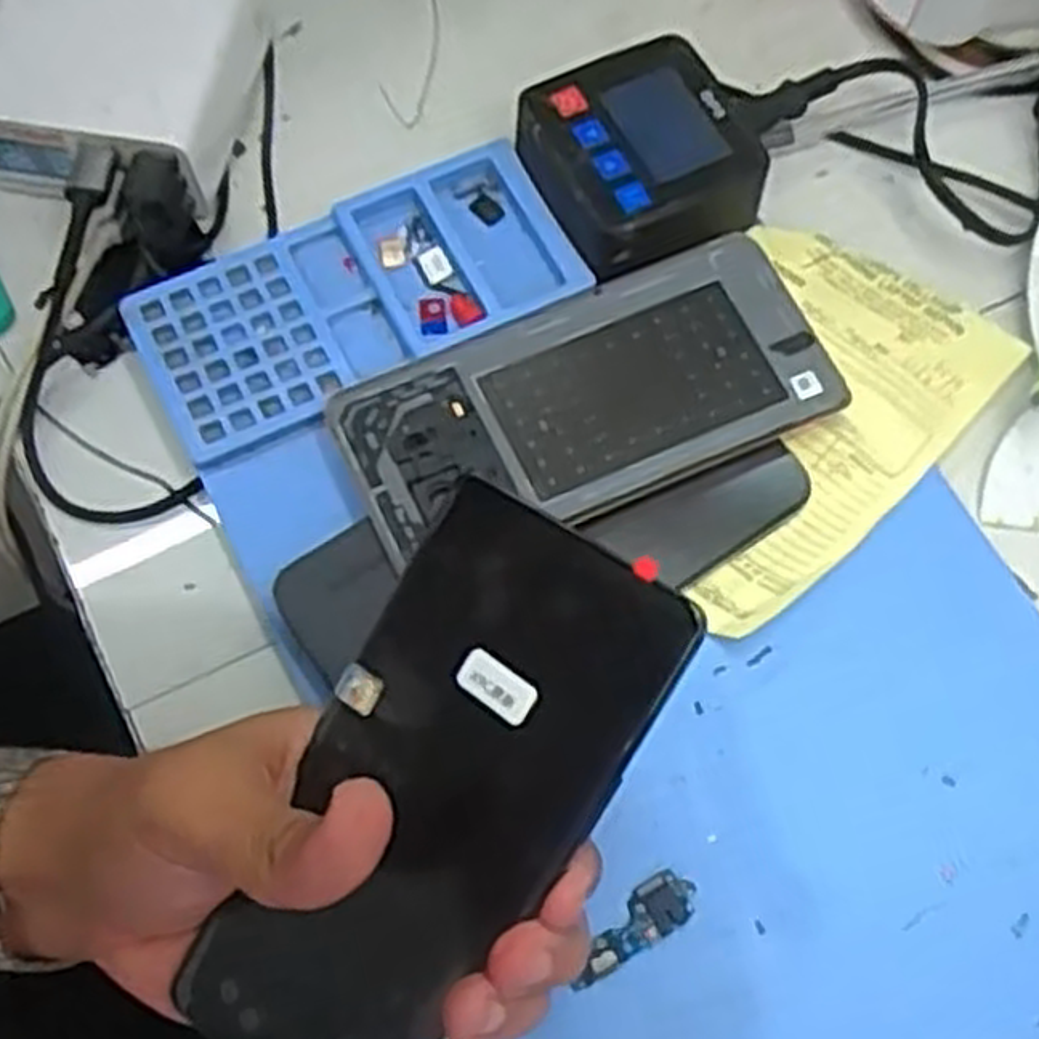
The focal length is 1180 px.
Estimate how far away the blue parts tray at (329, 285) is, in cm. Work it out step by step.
Endpoints: (153, 391), (547, 209)
Real size ~ 14.9 cm
Apparent size = sqrt((547 - 153)**2 + (391 - 209)**2) = 434 px
Distance = focal length * real size / apparent size = 1180 * 14.9 / 434 = 40.5 cm
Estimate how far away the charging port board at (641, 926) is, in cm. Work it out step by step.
Endpoints: (573, 984), (693, 904)
Real size ~ 4.2 cm
Apparent size = sqrt((693 - 573)**2 + (984 - 904)**2) = 144 px
Distance = focal length * real size / apparent size = 1180 * 4.2 / 144 = 34.4 cm
